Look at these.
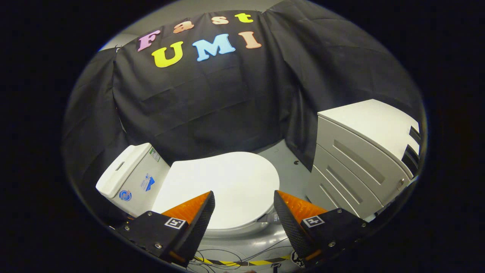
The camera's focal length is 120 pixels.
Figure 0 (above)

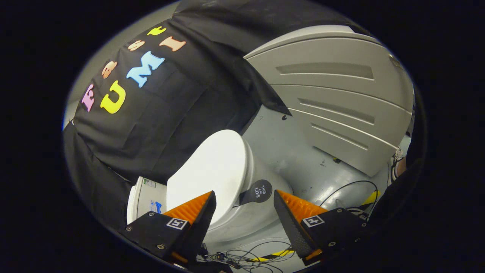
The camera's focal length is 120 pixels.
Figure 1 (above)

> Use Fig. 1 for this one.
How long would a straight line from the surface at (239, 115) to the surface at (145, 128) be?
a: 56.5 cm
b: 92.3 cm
b
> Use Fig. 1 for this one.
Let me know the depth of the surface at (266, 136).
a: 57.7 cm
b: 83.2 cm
b
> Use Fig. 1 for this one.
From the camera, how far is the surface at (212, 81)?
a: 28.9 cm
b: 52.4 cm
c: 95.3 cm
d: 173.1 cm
c
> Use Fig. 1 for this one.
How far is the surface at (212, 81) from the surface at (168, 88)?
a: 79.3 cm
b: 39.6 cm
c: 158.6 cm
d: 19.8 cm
b
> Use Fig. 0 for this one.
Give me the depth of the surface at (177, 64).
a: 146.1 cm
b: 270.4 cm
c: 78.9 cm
c
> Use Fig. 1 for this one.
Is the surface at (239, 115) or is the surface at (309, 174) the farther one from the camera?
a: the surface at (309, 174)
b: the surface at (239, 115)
b
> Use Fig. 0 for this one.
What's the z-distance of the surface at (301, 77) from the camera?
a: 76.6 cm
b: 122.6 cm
a
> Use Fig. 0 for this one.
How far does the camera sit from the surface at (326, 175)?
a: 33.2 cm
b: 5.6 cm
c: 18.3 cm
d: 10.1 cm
a
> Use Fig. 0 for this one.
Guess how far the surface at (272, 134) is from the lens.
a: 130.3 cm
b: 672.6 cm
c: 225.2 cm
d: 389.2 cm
a
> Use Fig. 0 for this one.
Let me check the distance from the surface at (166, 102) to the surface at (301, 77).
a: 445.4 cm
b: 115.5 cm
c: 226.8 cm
b
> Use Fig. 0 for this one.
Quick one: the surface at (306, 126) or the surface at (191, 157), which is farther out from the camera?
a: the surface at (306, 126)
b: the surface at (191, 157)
b
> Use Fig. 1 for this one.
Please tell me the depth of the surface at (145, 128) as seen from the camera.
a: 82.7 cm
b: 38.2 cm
a
